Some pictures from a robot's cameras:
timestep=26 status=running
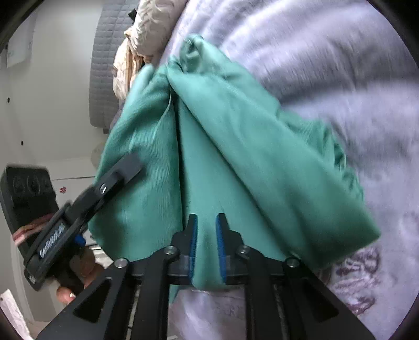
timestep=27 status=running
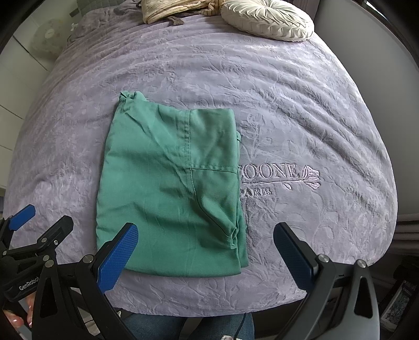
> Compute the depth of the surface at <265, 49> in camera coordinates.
about 356 mm
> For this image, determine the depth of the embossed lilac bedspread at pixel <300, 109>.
about 304 mm
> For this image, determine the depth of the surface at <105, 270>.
about 67 mm
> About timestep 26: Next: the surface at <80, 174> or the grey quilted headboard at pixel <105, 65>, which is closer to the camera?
the grey quilted headboard at pixel <105, 65>
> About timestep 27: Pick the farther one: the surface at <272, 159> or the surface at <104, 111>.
the surface at <104, 111>
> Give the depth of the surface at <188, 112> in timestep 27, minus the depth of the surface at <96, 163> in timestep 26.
-1595 mm
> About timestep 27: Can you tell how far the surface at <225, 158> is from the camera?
about 249 mm
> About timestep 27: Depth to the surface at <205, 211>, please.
about 225 mm
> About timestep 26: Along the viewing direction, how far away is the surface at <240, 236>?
about 90 mm
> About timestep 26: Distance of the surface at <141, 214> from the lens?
about 142 mm
